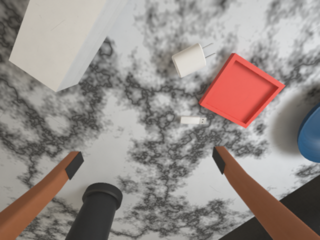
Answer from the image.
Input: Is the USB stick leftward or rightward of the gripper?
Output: right
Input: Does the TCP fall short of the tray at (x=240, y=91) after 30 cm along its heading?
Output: no
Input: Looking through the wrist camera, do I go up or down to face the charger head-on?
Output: up
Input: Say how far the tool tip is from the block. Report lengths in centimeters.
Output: 14.9 cm
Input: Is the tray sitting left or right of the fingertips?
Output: right
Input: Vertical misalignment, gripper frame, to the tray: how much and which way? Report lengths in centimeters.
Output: up by 1.7 cm
